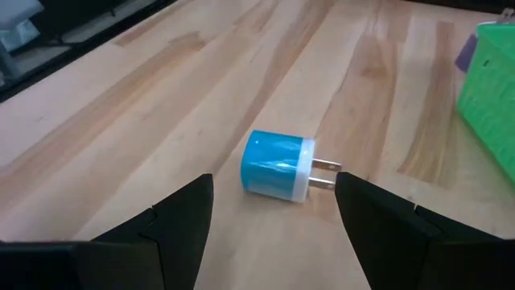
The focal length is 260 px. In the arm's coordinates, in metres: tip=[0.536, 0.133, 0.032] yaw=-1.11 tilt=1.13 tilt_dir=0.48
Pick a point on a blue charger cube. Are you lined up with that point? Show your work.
Blue charger cube: at (277, 175)
Where the gripper would land if it went straight down: (281, 229)
Error right in the image ≈ -0.002 m
Error up in the image ≈ 0.017 m
Image right, in the arm's axes = (cos(yaw), sin(yaw)) = (cos(-1.11), sin(-1.11)) = (0.445, -0.896)
Image up, in the arm's axes = (-sin(yaw), cos(yaw)) = (0.896, 0.445)
Move = error right × image right + error up × image up = -0.002 × (0.445, -0.896) + 0.017 × (0.896, 0.445) = (0.014, 0.009) m
Target = tip + move = (0.536, 0.133) + (0.014, 0.009) = (0.550, 0.142) m
Distance to move = √(0.014² + 0.009²) = 0.017 m
Lined up (within 0.02 m)? 0.017 < 0.02, so yes
